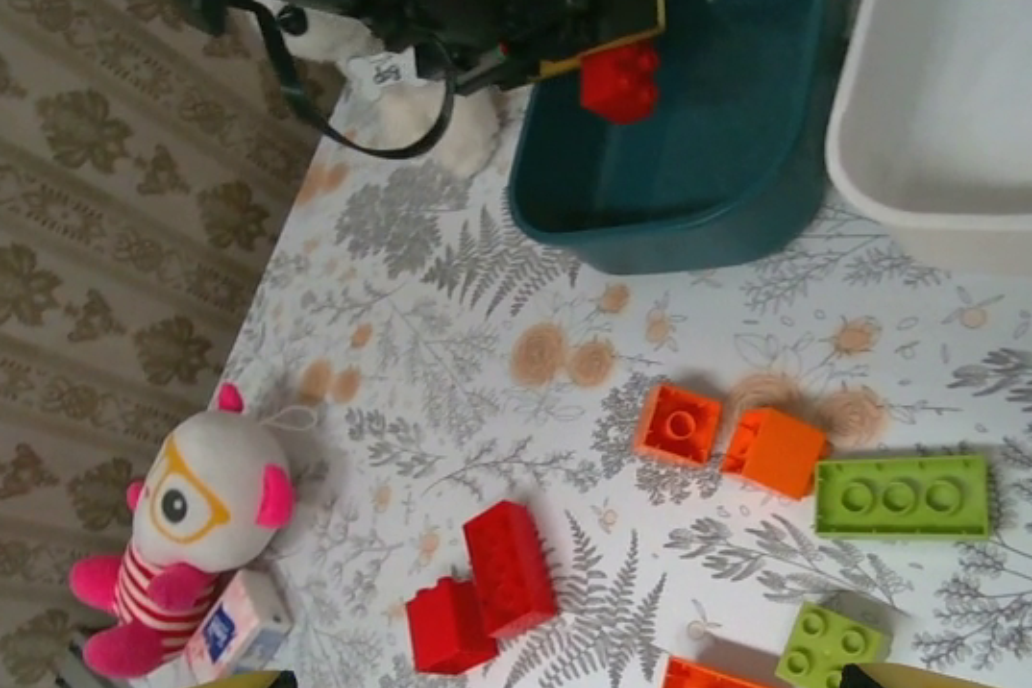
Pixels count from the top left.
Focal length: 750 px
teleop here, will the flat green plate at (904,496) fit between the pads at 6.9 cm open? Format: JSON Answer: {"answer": true}
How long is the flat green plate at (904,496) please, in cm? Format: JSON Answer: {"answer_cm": 6.5}
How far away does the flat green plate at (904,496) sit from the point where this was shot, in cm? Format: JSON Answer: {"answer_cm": 29.6}
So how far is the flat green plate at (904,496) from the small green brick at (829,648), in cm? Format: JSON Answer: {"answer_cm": 6.7}
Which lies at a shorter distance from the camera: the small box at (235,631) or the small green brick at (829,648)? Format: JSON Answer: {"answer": "small green brick"}
